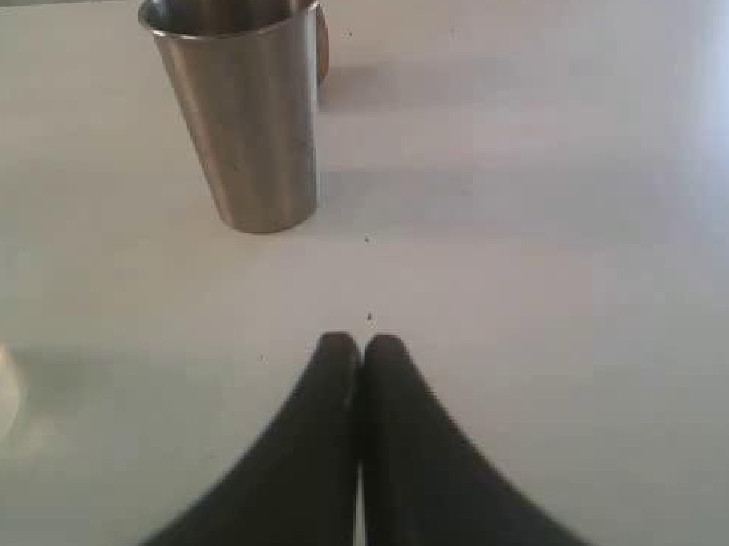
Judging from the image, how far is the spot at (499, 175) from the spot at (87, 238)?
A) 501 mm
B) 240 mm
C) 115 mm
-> B
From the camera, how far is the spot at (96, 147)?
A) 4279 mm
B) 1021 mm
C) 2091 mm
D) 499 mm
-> D
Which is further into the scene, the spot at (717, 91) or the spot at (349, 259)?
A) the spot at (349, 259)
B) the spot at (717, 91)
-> B
